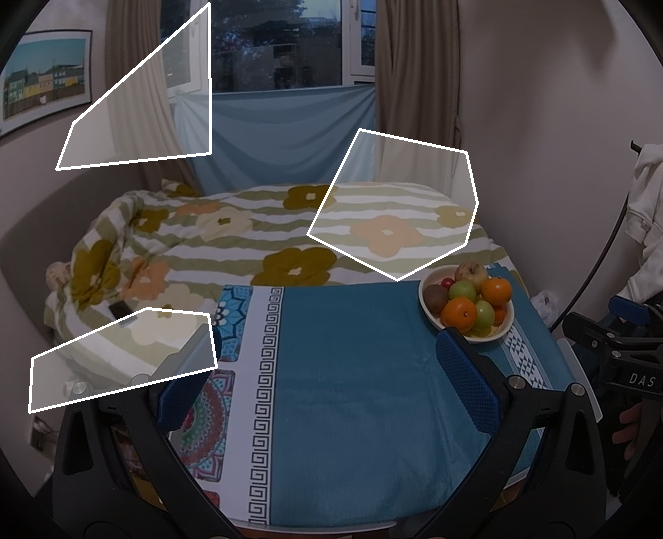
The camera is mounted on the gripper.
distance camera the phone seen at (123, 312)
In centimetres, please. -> approximately 63.5 centimeters
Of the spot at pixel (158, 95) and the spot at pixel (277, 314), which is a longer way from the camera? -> the spot at pixel (158, 95)
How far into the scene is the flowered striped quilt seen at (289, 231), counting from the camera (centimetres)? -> approximately 103.0 centimeters
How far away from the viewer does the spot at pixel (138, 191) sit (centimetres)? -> approximately 116.9 centimeters
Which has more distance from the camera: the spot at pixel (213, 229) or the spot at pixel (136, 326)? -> the spot at pixel (213, 229)
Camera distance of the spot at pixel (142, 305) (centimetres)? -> approximately 68.3 centimeters
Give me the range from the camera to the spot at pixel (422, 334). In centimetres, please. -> approximately 40.1 centimeters
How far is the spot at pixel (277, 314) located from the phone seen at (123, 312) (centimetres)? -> approximately 64.1 centimeters
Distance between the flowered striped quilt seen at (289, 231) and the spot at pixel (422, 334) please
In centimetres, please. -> approximately 74.2 centimeters
